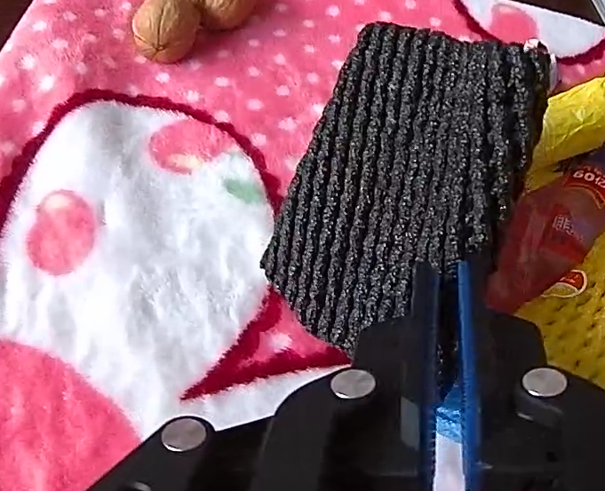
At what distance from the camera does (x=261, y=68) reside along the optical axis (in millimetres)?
241

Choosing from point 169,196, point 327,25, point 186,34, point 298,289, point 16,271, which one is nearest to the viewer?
point 298,289

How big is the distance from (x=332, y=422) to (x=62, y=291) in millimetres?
134

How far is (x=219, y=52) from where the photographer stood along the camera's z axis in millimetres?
244

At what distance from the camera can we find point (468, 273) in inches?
4.12

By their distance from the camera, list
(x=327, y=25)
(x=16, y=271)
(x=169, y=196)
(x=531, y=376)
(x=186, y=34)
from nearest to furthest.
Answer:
(x=531, y=376) < (x=16, y=271) < (x=169, y=196) < (x=186, y=34) < (x=327, y=25)

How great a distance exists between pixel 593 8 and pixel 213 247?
1.383m

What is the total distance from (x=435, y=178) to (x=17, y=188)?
0.522ft

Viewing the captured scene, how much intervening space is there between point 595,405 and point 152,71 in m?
0.224

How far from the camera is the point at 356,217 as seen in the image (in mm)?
130

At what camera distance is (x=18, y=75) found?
213 millimetres

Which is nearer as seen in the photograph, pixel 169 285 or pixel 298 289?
pixel 298 289

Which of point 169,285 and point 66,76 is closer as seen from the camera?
point 169,285

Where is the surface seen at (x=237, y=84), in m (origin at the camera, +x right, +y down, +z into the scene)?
(-0.030, -0.069, 0.234)

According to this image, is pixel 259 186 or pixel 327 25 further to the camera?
pixel 327 25

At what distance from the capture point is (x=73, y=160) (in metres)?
0.200

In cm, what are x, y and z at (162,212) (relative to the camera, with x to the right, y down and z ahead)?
(-5.2, -1.0, 19.6)

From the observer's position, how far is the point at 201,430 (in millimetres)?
74

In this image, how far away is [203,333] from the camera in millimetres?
174

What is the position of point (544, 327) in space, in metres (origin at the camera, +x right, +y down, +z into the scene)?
(0.064, 0.024, 0.138)

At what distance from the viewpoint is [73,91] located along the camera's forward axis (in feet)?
0.703

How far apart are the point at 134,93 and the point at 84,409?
0.134 metres

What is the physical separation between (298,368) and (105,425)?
2.54 inches
